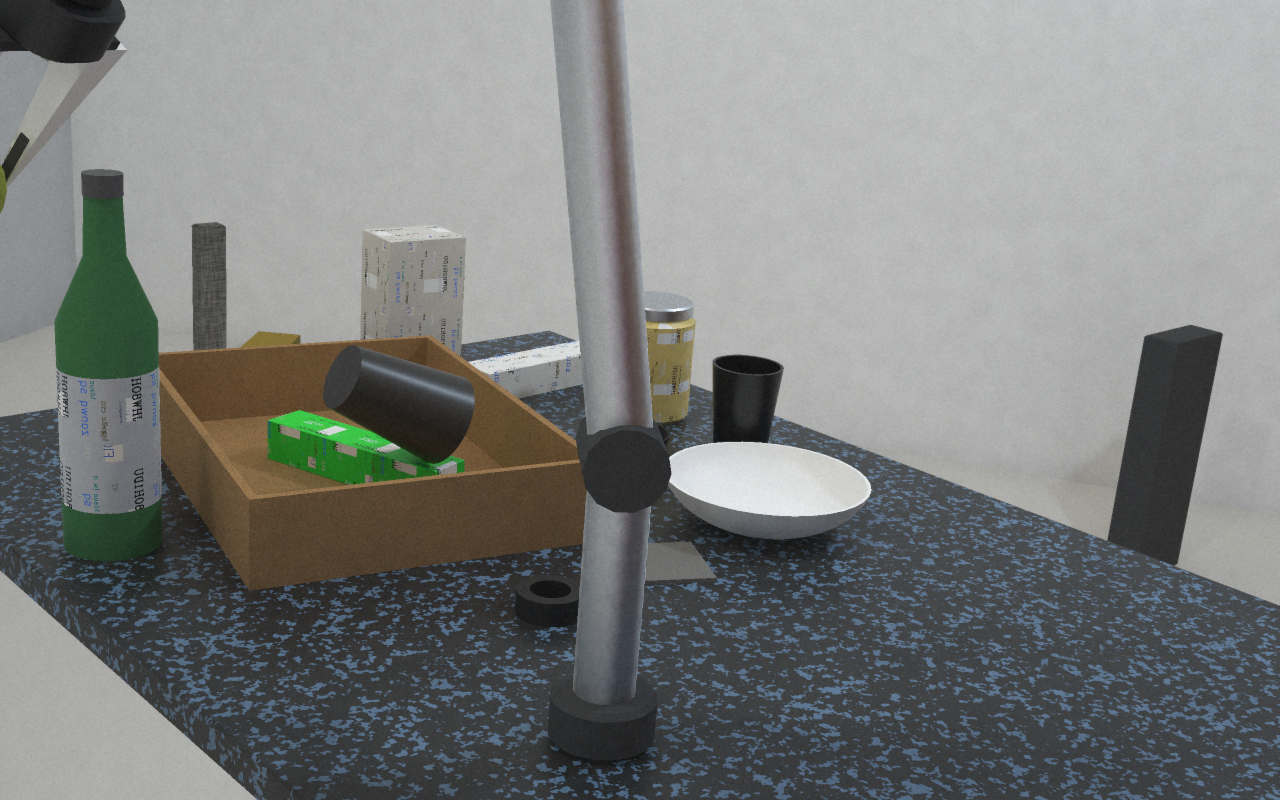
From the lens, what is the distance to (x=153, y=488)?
47.77 inches

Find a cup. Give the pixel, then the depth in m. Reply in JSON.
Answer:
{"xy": [401, 401], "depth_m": 1.284}

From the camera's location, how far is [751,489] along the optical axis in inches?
56.81

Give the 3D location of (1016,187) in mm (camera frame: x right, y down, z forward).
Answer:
(1004, -566, 4068)

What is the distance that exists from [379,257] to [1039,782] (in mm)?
962

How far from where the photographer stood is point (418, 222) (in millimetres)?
4604

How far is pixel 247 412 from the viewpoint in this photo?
1542mm

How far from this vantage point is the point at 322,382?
157.1 centimetres

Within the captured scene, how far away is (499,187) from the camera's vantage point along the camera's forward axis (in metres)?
4.497

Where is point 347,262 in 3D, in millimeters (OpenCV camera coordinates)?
(-903, -424, 4710)

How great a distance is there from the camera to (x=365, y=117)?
456.2 centimetres

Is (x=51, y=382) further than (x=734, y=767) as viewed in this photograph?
Yes

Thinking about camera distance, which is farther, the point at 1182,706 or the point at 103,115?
the point at 103,115

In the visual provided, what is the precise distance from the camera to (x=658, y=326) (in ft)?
5.209

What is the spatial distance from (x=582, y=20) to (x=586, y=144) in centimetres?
6.8

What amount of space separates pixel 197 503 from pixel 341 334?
139.08 inches

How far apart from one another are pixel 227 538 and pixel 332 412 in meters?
0.371

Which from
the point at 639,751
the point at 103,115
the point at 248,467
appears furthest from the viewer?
the point at 103,115
